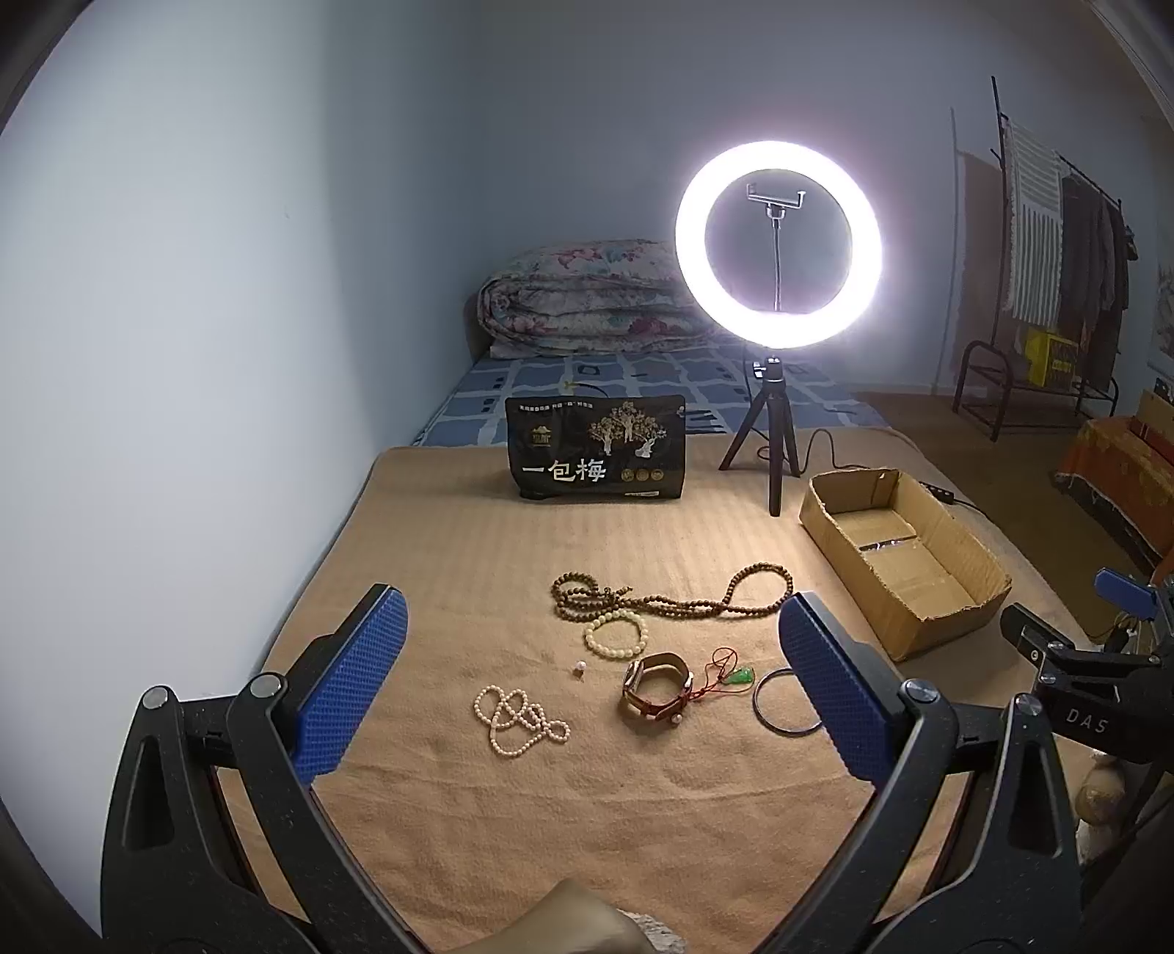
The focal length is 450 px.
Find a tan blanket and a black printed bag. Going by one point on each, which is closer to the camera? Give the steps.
Tan blanket: at (703, 826), depth ≈ 23.7 cm
Black printed bag: at (569, 445), depth ≈ 59.7 cm
Depths: 23.7 < 59.7
Closer: tan blanket
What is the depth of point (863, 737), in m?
0.062
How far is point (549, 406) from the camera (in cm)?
58.2
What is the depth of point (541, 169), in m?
1.424
